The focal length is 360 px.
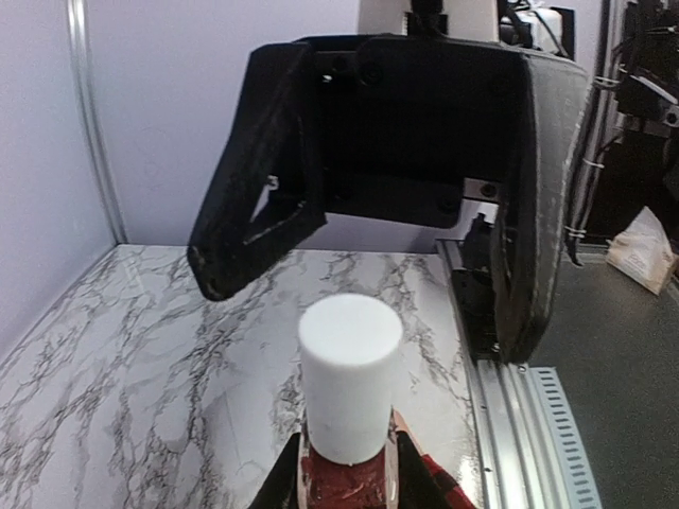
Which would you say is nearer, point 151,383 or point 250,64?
point 250,64

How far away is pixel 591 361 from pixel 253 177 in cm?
52.0

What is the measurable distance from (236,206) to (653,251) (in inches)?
29.98

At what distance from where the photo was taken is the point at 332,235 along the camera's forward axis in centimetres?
69.6

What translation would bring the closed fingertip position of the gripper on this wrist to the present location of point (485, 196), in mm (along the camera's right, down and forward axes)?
(50, -77, 30)

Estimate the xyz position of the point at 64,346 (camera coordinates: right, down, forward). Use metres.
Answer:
(-0.447, 0.135, 0.436)

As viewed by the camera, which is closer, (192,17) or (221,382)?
(221,382)

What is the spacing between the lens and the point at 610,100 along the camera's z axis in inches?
18.82

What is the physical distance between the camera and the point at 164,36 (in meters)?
0.53

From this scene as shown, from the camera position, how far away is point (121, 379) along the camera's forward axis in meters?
0.40

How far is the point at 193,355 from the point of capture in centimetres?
44.2

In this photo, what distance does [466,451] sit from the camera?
32.2 cm

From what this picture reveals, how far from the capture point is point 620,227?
638mm

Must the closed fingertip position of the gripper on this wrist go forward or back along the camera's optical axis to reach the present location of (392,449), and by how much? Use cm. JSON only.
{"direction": "back", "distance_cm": 2.2}

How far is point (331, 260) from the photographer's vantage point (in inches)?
25.11

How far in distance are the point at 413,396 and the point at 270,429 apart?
0.543 ft

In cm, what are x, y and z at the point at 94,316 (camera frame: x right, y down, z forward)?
(-42.6, 9.4, 50.1)

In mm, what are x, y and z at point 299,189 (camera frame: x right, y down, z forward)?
(-16, -24, 118)

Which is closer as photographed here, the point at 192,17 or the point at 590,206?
the point at 192,17

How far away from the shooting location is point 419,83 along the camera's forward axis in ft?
0.32

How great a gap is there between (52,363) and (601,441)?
75.0 centimetres

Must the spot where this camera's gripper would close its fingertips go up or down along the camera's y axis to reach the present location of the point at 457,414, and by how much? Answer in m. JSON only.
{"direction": "down", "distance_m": 0.117}

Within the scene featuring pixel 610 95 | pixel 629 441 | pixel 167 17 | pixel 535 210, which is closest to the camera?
pixel 535 210

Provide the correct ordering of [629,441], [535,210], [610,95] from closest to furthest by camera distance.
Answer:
1. [535,210]
2. [629,441]
3. [610,95]

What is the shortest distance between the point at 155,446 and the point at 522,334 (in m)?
0.41

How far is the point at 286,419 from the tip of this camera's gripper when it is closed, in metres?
0.30

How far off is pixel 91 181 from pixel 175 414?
585mm
